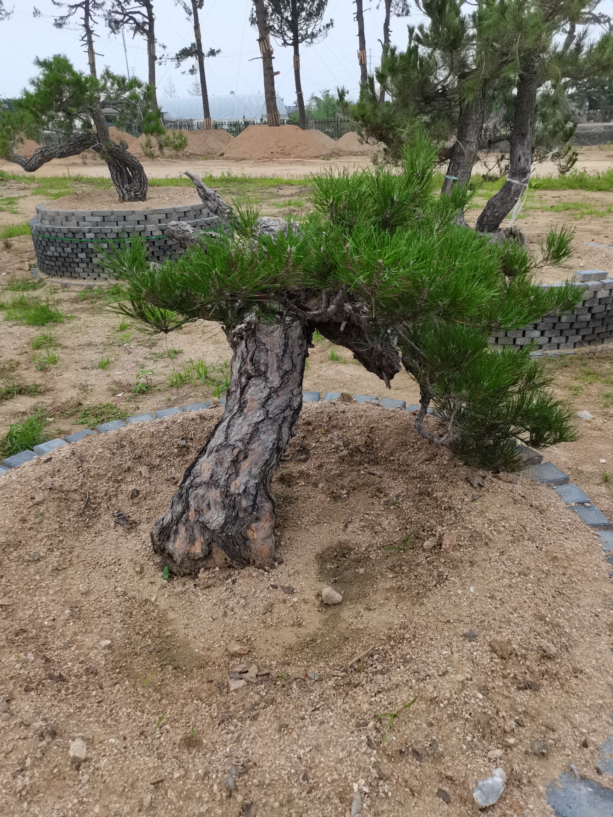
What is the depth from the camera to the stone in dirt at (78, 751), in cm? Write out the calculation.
Edges: (77, 737), (77, 764)
Physical size parallel to the image plane ≈ 7.5 cm
Size in the image = 764 - 737 = 27 px
Focal length ≈ 590 px
Depth = focal length · physical size / size in the image = 590 · 7.5 / 27 = 163.9 cm
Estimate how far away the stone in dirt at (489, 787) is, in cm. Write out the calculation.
Edges: (474, 799), (505, 774)
Physical size parallel to the image plane ≈ 10.2 cm
Size in the image = √((505 - 474)² + (799 - 774)²) = 40 px
Depth = focal length · physical size / size in the image = 590 · 10.2 / 40 = 150.4 cm
